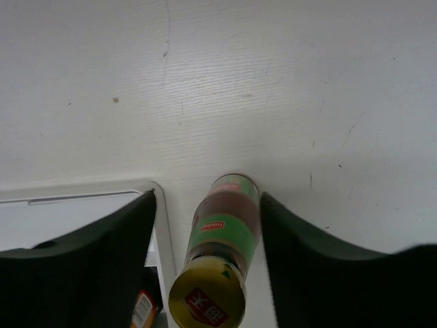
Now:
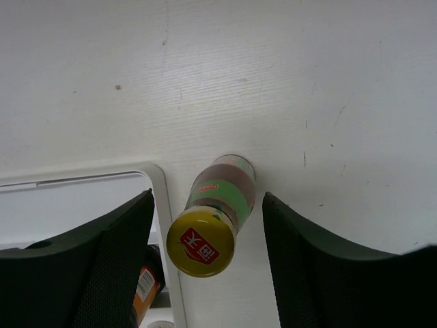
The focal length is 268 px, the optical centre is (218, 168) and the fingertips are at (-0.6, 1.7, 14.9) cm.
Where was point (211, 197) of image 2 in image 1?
[217, 241]
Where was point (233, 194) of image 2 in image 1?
[240, 232]
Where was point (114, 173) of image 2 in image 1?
[111, 193]
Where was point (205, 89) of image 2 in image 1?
[207, 104]
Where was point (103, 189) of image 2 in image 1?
[99, 207]
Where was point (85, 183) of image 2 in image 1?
[80, 200]
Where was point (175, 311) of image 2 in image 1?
out of view
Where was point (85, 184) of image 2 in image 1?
[80, 201]
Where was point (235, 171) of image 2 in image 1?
[240, 200]
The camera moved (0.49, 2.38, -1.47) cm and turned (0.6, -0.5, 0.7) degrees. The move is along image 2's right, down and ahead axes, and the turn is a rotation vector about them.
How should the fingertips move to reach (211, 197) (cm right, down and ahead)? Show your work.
Same point in image 1: (217, 241)
Lens distortion: small
Without the rotation = (217, 241) rotated by (-0.6, 0.5, -0.7) degrees = (220, 244)
Disparity in y = 244 - 197 = 47 px
Pixels from centre = 244 - 168 = 76 px
Depth = (focal length * move down - pixels from centre * move ahead) / disparity = (268 * 2.38 - 76 * (-1.47)) / 47 = (637.84 - (-111.72)) / 47 = 749.56 / 47 = 15.9 cm
Right of the camera = (x - centre x) * depth / focal length = (211 - 218) * 15.9 / 268 = -0.4 cm
Down from the camera = (y - centre y) * depth / focal length = (197 - 168) * 15.9 / 268 = 1.7 cm
Offset = (right, down, depth) - fingertips = (-0.4, 1.7, 15.9) - (-0.6, 1.7, 14.9) = (0.2, 0.0, 1.0) cm
Would the fingertips close on that exact spot? maybe
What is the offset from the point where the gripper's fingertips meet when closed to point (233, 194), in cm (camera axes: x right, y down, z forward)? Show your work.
Same point in image 1: (240, 232)
Lens distortion: small
Without the rotation = (240, 232) rotated by (-0.6, 0.5, -0.7) degrees = (243, 235)
Disparity in y = 235 - 194 = 41 px
Pixels from centre = 235 - 168 = 67 px
Depth = (focal length * move down - pixels from centre * move ahead) / disparity = (268 * 2.38 - 67 * (-1.47)) / 41 = (637.84 - (-98.49)) / 41 = 736.33 / 41 = 18.0 cm
Right of the camera = (x - centre x) * depth / focal length = (233 - 218) * 18.0 / 268 = 1.0 cm
Down from the camera = (y - centre y) * depth / focal length = (194 - 168) * 18.0 / 268 = 1.7 cm
Offset = (right, down, depth) - fingertips = (1.0, 1.7, 18.0) - (-0.6, 1.7, 14.9) = (1.6, 0.0, 3.1) cm
Would the fingertips close on that exact spot? no
